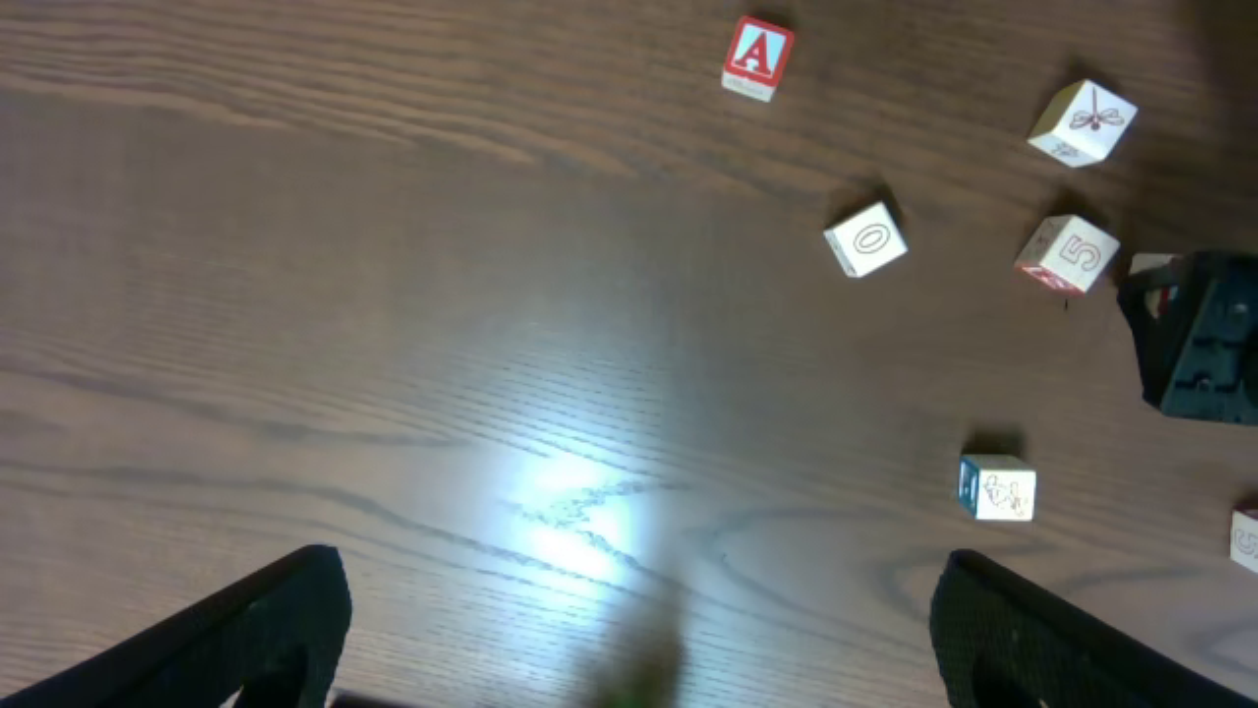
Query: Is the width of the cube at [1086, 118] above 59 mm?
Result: No
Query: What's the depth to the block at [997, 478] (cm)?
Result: Approx. 35.4 cm
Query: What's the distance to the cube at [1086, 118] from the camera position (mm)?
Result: Approx. 323 mm
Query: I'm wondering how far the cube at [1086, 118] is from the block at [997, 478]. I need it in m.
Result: Approx. 0.194 m
